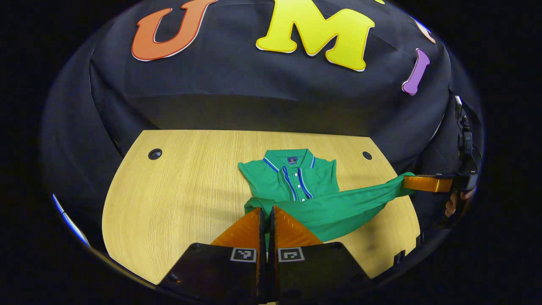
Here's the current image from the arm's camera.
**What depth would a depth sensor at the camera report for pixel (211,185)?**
Approximately 33.4 cm.

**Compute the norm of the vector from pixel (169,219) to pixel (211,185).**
Approximately 17.3 cm.

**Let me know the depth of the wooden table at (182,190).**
Approximately 30.7 cm.

